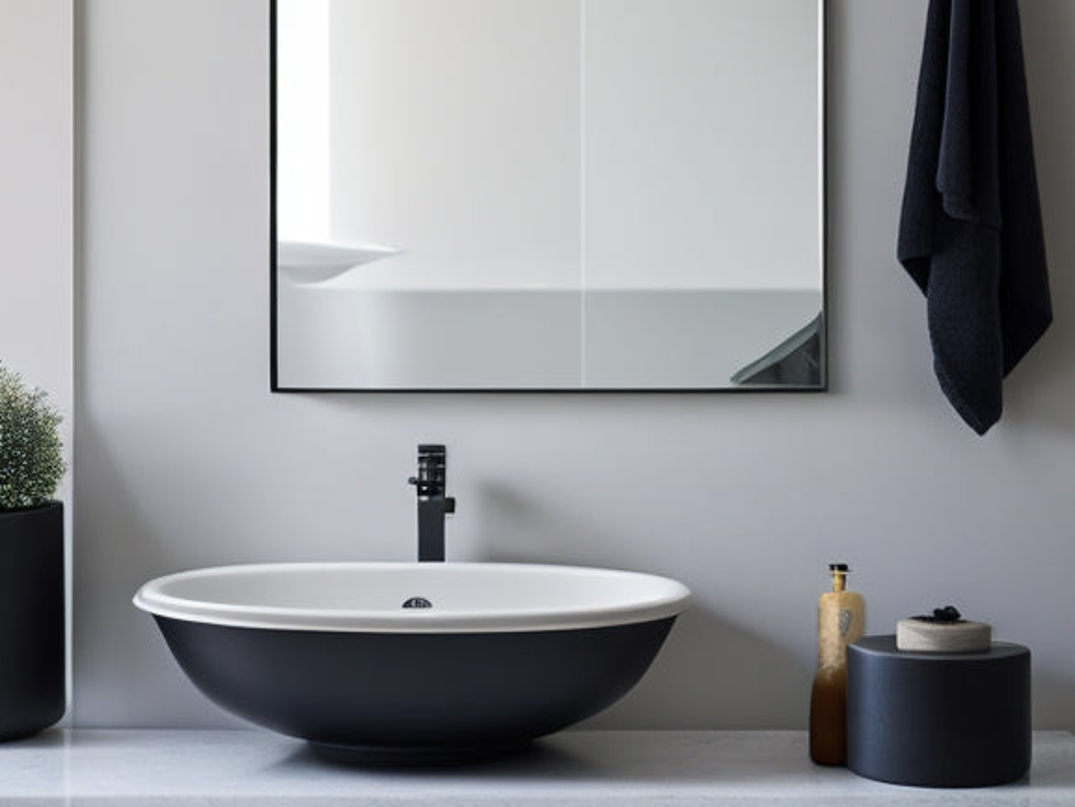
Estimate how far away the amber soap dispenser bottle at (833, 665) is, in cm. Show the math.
Edge pixels: (846, 564), (829, 766)
Physical span ≈ 23.8 cm
Apparent span = √((846 - 829)² + (766 - 564)²) = 203 px
Focal length ≈ 1670 px
Depth = focal length × physical span / apparent span = 1670 × 23.8 / 203 = 195.8 cm
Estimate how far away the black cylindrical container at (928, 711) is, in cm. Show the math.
Edge pixels: (847, 711), (1031, 711)
Physical span ≈ 20.1 cm
Apparent span = 1031 - 847 = 184 px
Depth = focal length × physical span / apparent span = 1670 × 20.1 / 184 = 182.4 cm
